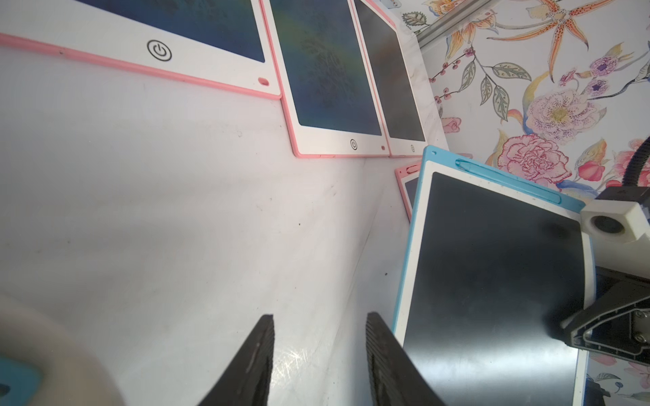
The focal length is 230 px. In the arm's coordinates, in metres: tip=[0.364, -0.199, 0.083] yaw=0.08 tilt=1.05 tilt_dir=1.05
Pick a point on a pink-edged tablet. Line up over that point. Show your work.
Pink-edged tablet: pixel (158, 21)
Going straight down, the gripper lands at: (238, 311)
Error right in the picture ≈ -0.077 m
Error up in the picture ≈ 0.166 m
Picture right, in the arm's axes = (cos(yaw), sin(yaw)) = (cos(0.08), sin(0.08)) = (0.997, 0.080)
Picture up, in the arm's axes = (-sin(yaw), cos(yaw)) = (-0.080, 0.997)
Move = error right * picture right + error up * picture up = -0.077 * (0.997, 0.080) + 0.166 * (-0.080, 0.997) = (-0.090, 0.159) m
Goal = tip + move = (0.364, -0.199) + (-0.090, 0.159) = (0.274, -0.040) m
Length of the move = sqrt((-0.090)^2 + 0.159^2) = 0.183 m
Lined up to begin with (within 0.02 m)? 0.183 >= 0.02, so no
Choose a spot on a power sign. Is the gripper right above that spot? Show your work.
Power sign: pixel (159, 51)
Going straight down, the gripper lands at: (238, 311)
Error right in the picture ≈ -0.073 m
Error up in the picture ≈ 0.146 m
Picture right, in the arm's axes = (cos(yaw), sin(yaw)) = (cos(0.08), sin(0.08)) = (0.997, 0.080)
Picture up, in the arm's axes = (-sin(yaw), cos(yaw)) = (-0.080, 0.997)
Move = error right * picture right + error up * picture up = -0.073 * (0.997, 0.080) + 0.146 * (-0.080, 0.997) = (-0.084, 0.140) m
Goal = tip + move = (0.364, -0.199) + (-0.084, 0.140) = (0.280, -0.059) m
Length of the move = sqrt((-0.084)^2 + 0.140^2) = 0.163 m
Lined up (within 0.02 m)? 0.163 >= 0.02, so no
